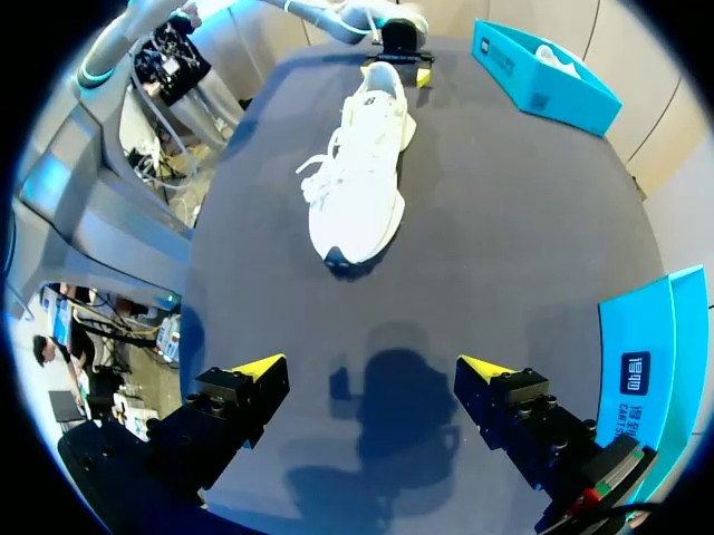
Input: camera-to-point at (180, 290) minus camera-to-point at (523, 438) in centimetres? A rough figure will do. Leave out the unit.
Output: 53
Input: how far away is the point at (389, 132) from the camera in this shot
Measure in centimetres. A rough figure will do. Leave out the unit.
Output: 25
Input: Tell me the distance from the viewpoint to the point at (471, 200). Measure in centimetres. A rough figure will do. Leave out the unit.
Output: 28
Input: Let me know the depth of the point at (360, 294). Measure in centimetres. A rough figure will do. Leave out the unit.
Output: 26
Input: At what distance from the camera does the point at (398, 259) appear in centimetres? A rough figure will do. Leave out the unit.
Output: 27
